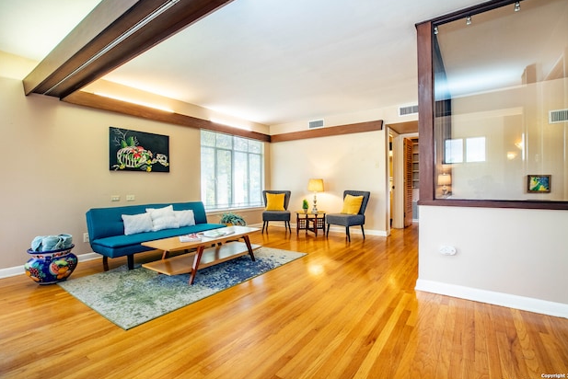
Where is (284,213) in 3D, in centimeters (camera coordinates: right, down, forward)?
(0, 55, 588)

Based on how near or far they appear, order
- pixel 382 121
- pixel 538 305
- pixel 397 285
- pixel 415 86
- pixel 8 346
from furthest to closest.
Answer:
pixel 382 121 > pixel 415 86 > pixel 397 285 > pixel 538 305 > pixel 8 346

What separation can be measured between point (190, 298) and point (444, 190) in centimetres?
277

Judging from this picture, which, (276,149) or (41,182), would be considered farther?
(276,149)

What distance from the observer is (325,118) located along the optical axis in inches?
248

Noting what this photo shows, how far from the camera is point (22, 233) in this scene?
10.9 feet

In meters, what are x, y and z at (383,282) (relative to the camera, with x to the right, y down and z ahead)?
(1.10, 1.03, 2.88)

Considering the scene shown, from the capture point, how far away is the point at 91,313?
2235mm

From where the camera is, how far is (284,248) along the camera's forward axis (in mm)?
4451

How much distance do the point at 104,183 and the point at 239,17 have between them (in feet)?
10.5

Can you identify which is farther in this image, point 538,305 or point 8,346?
point 538,305

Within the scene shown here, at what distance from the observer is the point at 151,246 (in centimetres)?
307

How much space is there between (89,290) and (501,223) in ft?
13.3

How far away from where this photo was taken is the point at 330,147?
6246 mm

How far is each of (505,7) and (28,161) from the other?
554 cm

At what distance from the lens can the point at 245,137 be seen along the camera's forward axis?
6412mm

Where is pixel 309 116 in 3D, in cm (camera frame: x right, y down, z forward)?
(62, -176, 626)

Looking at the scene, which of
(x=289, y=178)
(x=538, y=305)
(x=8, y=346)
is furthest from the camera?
(x=289, y=178)

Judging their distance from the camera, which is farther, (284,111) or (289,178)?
(289,178)

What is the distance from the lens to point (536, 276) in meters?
2.19

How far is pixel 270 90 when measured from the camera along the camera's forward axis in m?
4.50

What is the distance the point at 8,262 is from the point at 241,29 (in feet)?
12.9

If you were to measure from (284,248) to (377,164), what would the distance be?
2.79m
